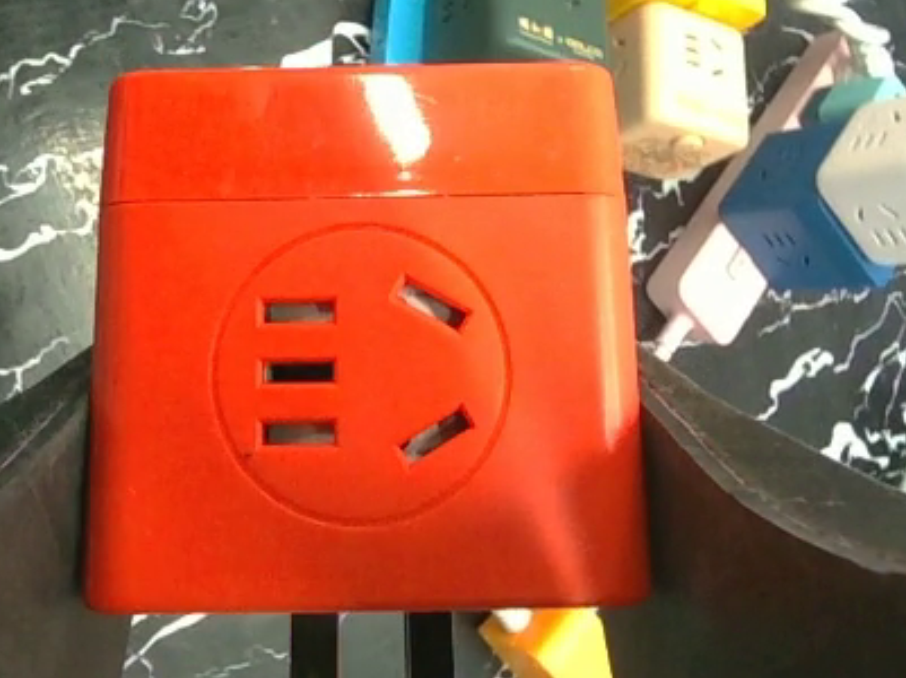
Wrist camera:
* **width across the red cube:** 58 millimetres
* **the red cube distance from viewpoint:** 108 millimetres
